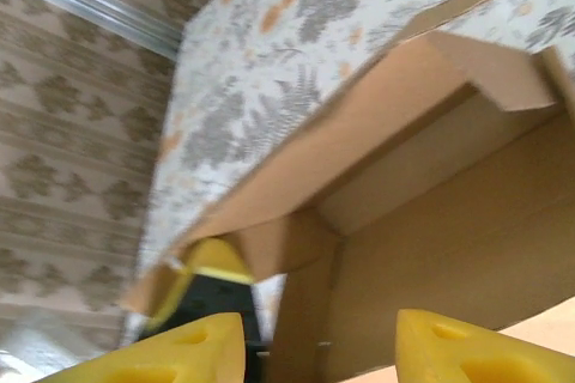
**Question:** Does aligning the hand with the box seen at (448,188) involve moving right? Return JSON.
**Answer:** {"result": true}

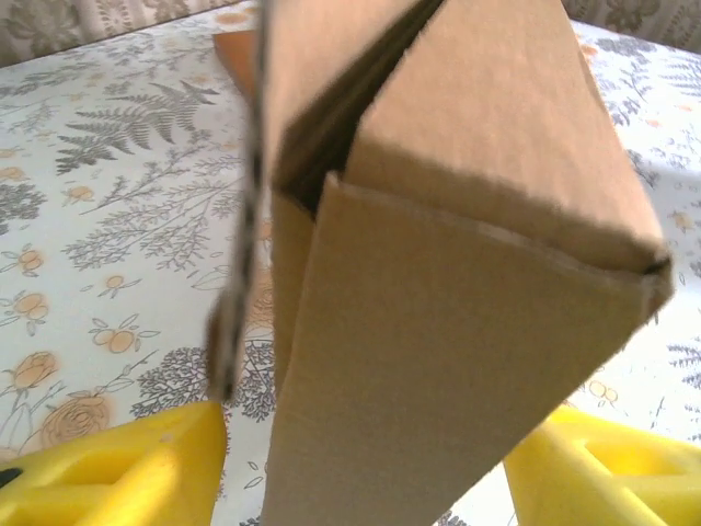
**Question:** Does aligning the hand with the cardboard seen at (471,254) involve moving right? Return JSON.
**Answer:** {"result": true}

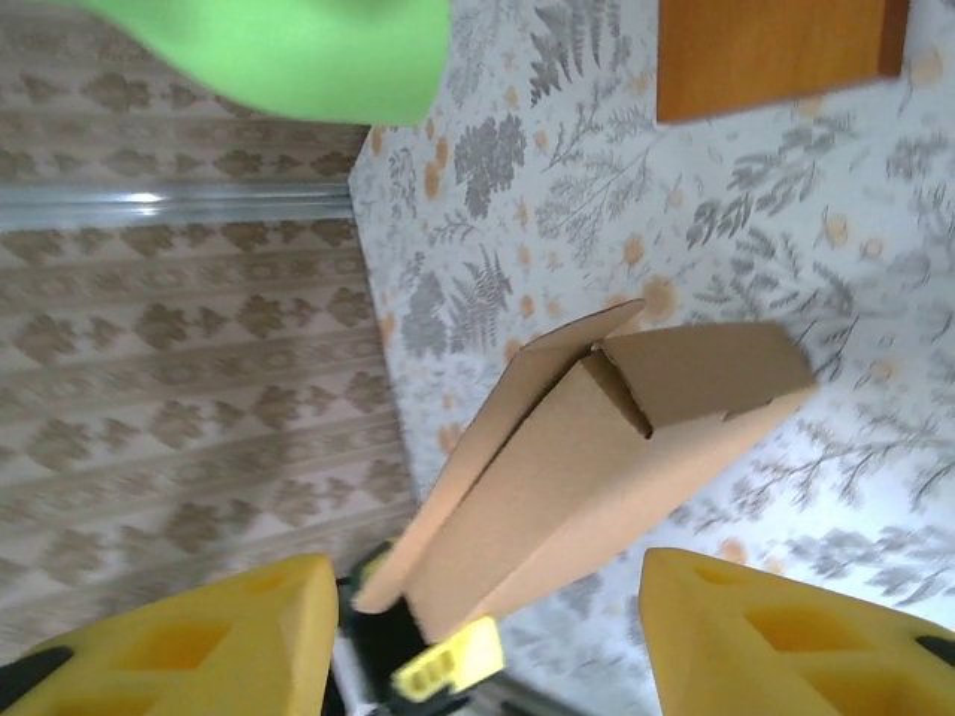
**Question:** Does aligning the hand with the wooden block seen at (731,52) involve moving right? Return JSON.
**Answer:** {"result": true}

